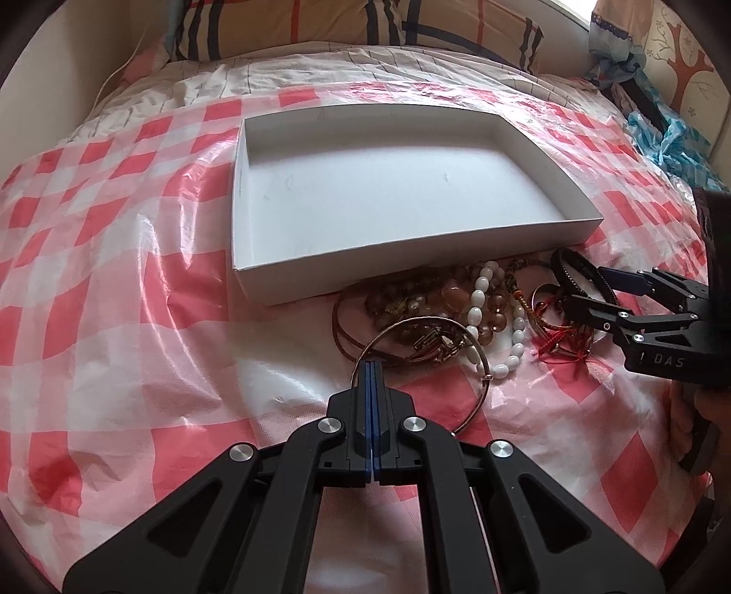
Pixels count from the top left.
Who is nearer to the camera, the spot at 539,185 or the spot at 403,313?
the spot at 403,313
Say whether the spot at 464,487 sits closer to the lens than the spot at 306,417 does.
yep
What's the camera depth reading for the spot at 176,311 (centimetres)?
13.3 cm
What's the distance to the spot at 176,161 from the camera position (centimetres)?
22.4 cm
Work out how far the spot at 155,464 is from the camera's viewpoint. Report lengths in centimetres.
8.5 cm
